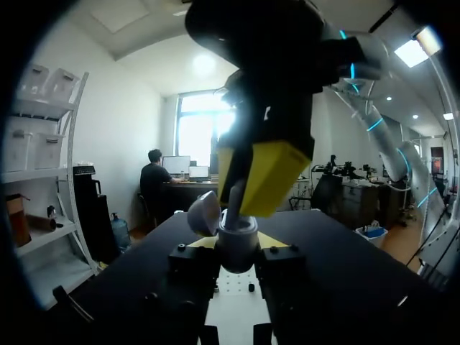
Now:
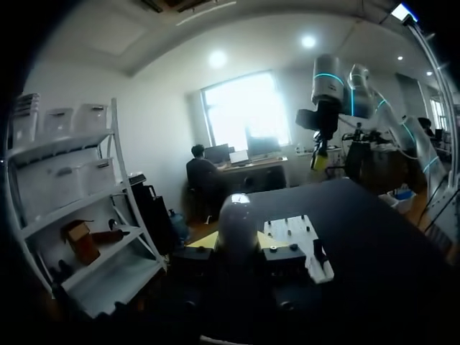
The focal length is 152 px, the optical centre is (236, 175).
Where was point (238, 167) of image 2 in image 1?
[195, 183]
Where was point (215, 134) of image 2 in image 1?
[179, 144]
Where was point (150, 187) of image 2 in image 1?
[97, 182]
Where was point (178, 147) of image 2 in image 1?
[139, 149]
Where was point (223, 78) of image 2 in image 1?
[204, 88]
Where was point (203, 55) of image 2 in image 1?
[191, 57]
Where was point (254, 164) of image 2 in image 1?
[212, 182]
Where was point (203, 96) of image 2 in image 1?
[179, 102]
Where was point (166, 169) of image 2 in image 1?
[120, 169]
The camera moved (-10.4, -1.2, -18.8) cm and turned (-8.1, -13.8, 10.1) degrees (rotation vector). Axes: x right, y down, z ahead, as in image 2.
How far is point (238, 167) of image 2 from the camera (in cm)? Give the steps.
Same point in image 1: (195, 183)
Lens distortion: small
Without the rotation = (195, 183) rotated by (8.1, 13.8, -10.1) degrees = (233, 165)
Shift in x = 233 - 238 = -5 px, too small to triangulate
Depth ≈ 236.6 cm
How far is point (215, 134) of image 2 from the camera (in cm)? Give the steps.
Same point in image 1: (179, 144)
Lens distortion: small
Without the rotation = (179, 144) rotated by (8.1, 13.8, -10.1) degrees = (210, 131)
Shift in x = 210 - 215 = -5 px, too small to triangulate
Depth ≈ 317.2 cm
